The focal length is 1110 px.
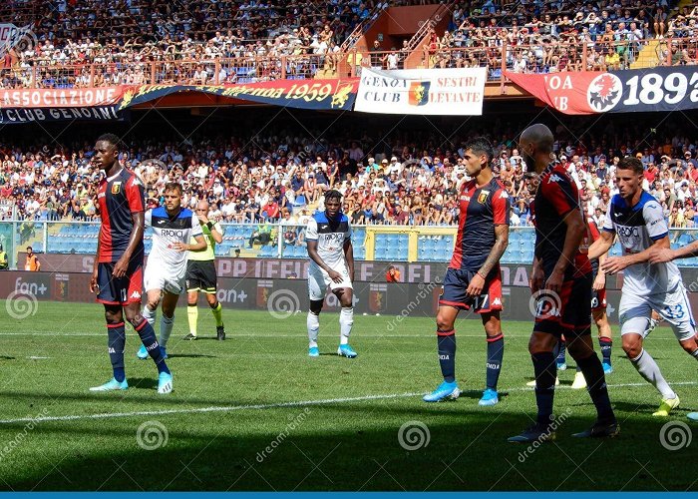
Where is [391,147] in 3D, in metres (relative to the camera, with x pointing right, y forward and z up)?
(1.47, 38.56, 3.55)

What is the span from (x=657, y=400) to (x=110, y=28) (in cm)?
3931

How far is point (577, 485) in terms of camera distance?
252 inches

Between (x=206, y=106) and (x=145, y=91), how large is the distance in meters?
2.57

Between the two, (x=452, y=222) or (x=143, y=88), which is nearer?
(x=452, y=222)

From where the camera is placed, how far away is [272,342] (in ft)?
59.2

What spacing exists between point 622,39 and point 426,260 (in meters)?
9.47

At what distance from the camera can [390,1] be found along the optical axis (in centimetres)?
4162

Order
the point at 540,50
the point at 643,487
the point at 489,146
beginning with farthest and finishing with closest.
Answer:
the point at 540,50 → the point at 489,146 → the point at 643,487

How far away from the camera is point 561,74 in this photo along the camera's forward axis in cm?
3247

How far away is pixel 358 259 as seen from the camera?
29.5 meters

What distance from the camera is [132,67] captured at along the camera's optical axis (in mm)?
41469

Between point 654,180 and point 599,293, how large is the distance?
680 inches

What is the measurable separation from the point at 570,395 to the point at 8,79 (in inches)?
1505

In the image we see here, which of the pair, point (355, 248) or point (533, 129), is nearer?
point (533, 129)

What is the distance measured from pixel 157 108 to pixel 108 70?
2.36m

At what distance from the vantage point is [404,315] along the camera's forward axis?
90.2ft

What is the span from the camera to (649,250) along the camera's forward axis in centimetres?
872

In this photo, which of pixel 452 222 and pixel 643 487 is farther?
pixel 452 222

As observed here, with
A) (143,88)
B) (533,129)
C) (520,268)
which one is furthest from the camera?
(143,88)

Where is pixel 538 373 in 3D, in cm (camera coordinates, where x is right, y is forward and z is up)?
(140, 821, -92)

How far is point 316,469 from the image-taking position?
6844 millimetres

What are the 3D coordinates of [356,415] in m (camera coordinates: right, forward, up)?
(0.06, 9.16, -1.37)
